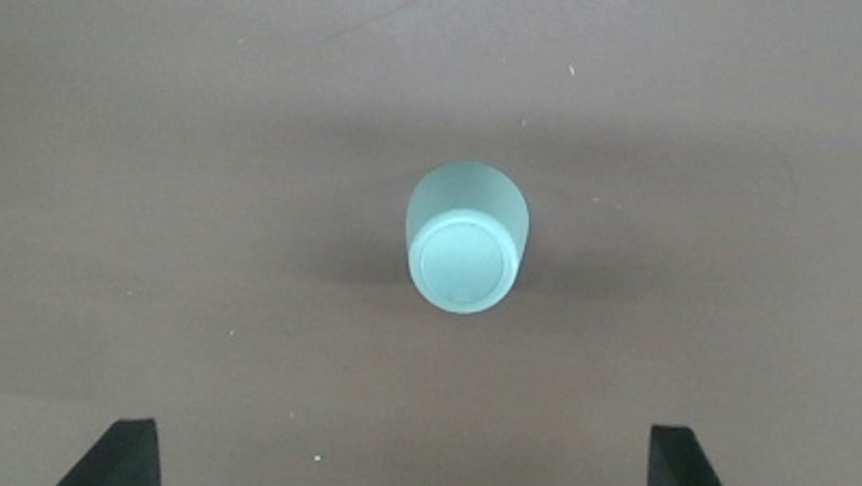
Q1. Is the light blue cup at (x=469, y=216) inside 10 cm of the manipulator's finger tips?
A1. No.

